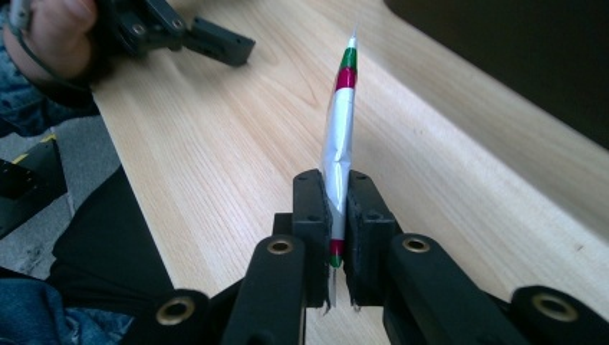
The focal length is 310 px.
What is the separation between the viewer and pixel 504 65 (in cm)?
15.2

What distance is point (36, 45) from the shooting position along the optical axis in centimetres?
20.1

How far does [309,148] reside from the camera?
181 mm

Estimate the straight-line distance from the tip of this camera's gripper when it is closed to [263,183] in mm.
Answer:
75

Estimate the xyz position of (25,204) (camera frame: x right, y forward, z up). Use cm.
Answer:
(-106.6, 118.5, -12.5)

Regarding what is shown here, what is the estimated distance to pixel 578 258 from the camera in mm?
125

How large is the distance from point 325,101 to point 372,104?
0.095 feet

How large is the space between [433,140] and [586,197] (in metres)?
0.067

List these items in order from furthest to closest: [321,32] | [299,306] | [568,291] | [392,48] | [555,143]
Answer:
[321,32]
[392,48]
[555,143]
[568,291]
[299,306]

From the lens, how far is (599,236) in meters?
0.126

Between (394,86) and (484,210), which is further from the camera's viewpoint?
(394,86)

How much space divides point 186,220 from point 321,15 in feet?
0.548

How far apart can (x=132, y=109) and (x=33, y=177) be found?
137.5 cm

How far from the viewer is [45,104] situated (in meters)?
0.248

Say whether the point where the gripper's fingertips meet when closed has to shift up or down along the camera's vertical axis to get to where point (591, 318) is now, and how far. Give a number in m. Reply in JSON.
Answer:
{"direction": "down", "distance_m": 0.017}

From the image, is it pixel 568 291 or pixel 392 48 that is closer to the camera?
pixel 568 291

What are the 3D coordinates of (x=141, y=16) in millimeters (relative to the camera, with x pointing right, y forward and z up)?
(-97, 184, 93)

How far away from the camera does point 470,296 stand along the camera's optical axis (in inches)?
2.12

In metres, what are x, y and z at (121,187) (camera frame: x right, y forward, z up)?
(-0.176, 0.299, -0.015)

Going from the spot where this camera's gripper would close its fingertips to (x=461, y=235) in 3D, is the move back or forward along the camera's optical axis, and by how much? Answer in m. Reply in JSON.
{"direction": "forward", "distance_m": 0.028}

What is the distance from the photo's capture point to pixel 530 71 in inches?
5.57

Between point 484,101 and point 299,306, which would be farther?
point 484,101

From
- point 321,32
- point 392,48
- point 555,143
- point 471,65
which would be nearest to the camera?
point 555,143

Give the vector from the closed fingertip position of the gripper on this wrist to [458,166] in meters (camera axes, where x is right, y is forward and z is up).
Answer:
(0.067, 0.040, 0.010)

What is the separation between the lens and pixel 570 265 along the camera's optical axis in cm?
12.5

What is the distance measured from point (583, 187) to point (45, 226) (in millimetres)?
1487

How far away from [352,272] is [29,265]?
1.440 m
